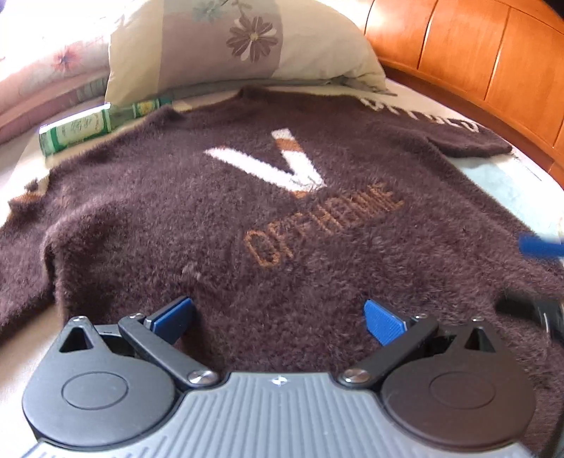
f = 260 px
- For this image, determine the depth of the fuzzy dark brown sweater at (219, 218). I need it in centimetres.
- approximately 19.6 centimetres
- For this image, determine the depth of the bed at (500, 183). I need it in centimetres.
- approximately 31.3 centimetres
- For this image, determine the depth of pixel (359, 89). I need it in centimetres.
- approximately 57.4 centimetres
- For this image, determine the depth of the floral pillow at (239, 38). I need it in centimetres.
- approximately 39.8 centimetres
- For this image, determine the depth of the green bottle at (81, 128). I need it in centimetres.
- approximately 30.4 centimetres
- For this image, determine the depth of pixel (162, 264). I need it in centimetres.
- approximately 16.3 centimetres
